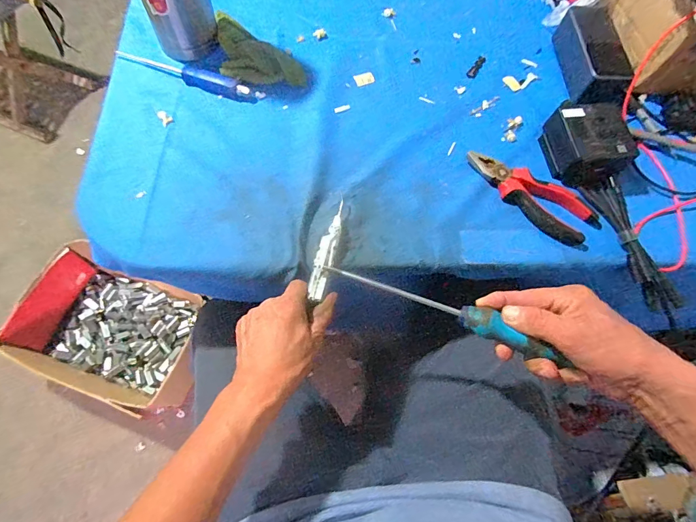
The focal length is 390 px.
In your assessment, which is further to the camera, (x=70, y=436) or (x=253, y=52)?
(x=70, y=436)

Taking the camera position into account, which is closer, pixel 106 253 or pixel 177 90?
pixel 106 253

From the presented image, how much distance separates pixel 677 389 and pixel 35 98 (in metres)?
1.65

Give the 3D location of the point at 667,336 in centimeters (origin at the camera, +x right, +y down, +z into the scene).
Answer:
(64.4, 15.4, 80.7)

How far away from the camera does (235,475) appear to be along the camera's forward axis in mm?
292

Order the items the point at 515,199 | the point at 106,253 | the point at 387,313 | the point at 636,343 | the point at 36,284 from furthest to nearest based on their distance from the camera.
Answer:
the point at 36,284, the point at 387,313, the point at 515,199, the point at 106,253, the point at 636,343

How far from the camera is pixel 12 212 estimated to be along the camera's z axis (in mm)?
1096

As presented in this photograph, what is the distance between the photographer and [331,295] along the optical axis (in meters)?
0.40

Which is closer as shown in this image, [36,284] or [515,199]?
[515,199]

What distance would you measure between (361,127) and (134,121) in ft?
0.92

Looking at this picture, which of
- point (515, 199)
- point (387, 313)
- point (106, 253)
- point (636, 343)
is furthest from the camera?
point (387, 313)

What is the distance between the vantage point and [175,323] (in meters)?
0.97

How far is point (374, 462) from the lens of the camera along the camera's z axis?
1.437 ft

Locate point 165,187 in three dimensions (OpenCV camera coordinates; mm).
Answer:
(-208, -83, 436)

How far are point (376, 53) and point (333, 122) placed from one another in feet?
0.45

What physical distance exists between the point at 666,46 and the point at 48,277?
1.20 metres

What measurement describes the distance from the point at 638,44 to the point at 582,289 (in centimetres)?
39.0

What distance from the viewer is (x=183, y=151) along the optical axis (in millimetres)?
456

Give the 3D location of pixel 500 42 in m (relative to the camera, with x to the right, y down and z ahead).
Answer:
(0.215, -0.308, 0.560)

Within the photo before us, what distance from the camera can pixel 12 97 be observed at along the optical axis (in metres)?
1.16

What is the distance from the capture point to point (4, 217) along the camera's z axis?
1.08m

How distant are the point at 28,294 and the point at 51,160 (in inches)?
21.70

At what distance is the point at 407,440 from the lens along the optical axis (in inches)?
17.95
